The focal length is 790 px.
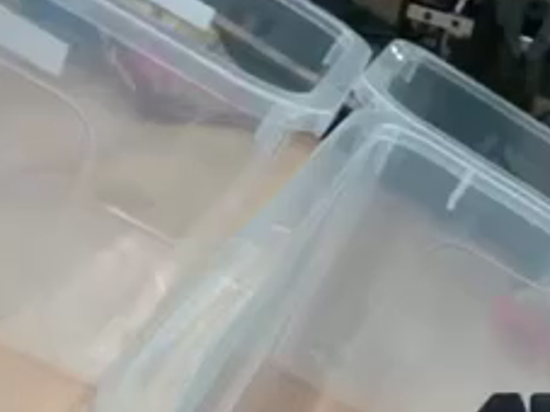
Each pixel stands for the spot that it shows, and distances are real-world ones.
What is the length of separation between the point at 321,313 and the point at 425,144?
0.319 ft

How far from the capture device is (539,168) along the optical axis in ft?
1.641

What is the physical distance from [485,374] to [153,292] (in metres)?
0.158

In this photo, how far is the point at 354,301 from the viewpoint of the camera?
14.02 inches

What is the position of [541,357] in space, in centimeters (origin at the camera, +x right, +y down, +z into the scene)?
(12.2, 6.9, 34.2)

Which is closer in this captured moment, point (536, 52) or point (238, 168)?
point (238, 168)

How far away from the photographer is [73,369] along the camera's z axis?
327mm

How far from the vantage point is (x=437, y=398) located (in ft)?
1.225

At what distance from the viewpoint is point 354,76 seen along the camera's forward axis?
33.7 centimetres

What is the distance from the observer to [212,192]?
0.949 feet

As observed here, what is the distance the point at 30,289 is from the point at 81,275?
0.021 meters

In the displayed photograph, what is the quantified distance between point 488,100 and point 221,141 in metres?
0.265

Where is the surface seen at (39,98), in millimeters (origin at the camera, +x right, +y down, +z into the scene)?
(-74, -34, 285)

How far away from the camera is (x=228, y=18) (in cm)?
41.9

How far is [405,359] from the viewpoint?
1.206ft

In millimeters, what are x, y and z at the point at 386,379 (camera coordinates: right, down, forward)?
(54, 84, 376)

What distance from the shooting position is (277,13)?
1.363 ft

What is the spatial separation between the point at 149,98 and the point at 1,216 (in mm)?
76

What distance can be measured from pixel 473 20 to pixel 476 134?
8.9 cm

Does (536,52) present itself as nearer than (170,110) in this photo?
No
